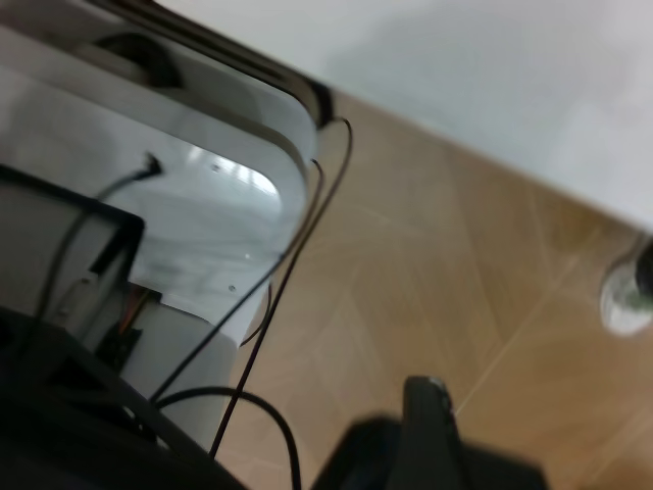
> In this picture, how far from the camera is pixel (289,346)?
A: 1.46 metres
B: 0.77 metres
A: 1.46 metres
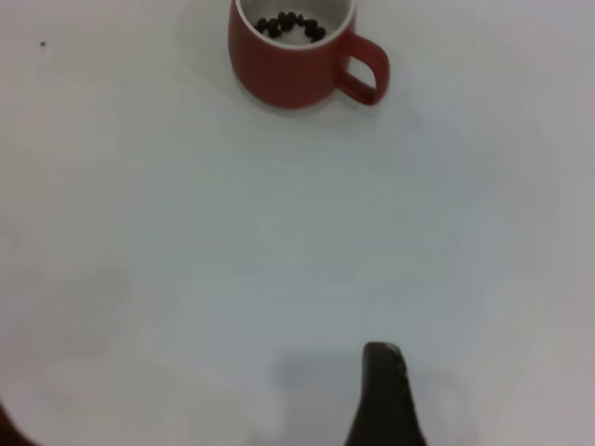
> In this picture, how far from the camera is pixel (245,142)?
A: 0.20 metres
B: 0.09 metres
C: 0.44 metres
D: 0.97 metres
C: 0.44 metres
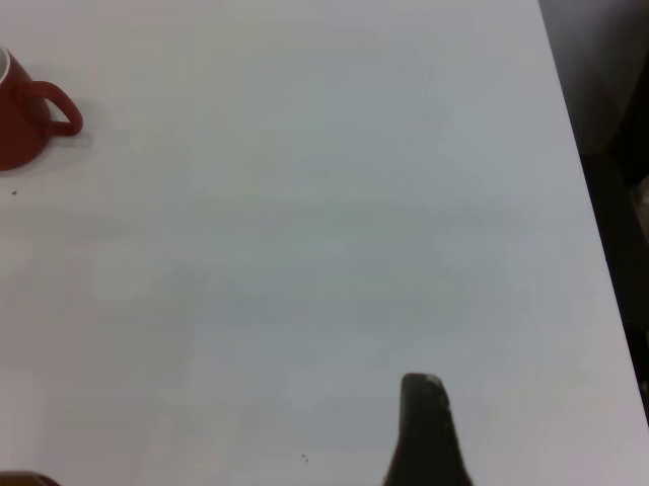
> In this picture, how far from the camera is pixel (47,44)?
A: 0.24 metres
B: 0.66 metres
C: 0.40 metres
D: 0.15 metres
B: 0.66 metres
